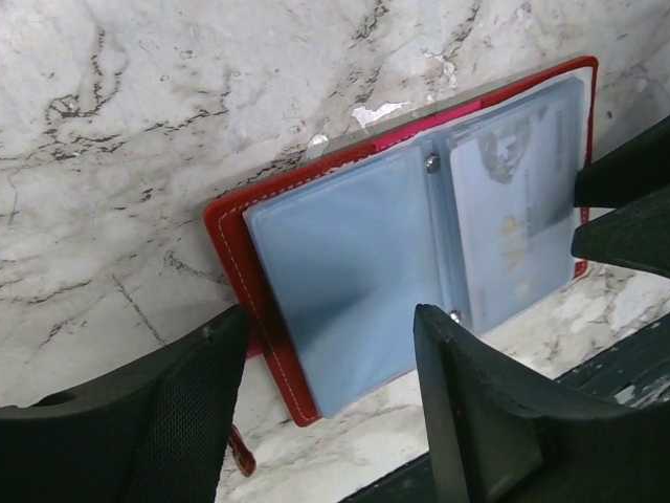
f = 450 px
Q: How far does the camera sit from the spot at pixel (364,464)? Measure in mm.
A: 218
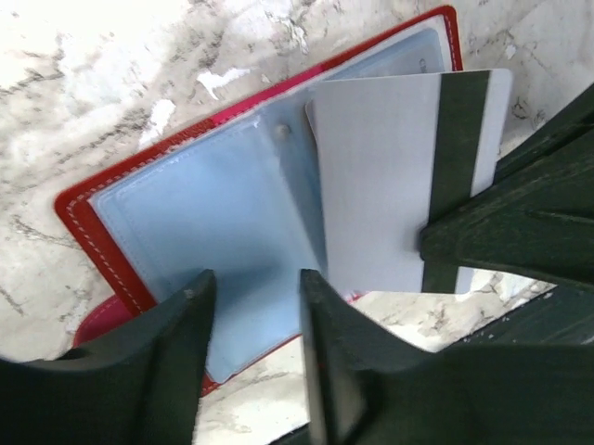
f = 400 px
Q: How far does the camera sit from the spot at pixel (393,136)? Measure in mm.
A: 126
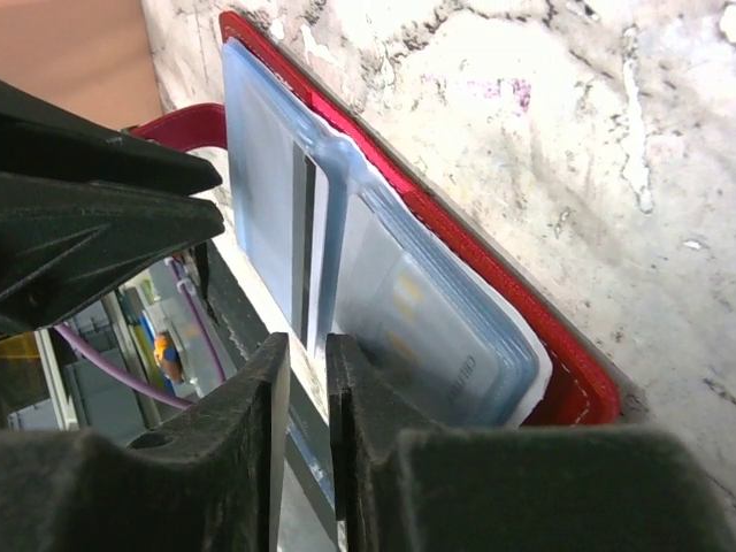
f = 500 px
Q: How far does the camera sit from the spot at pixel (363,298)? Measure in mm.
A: 132
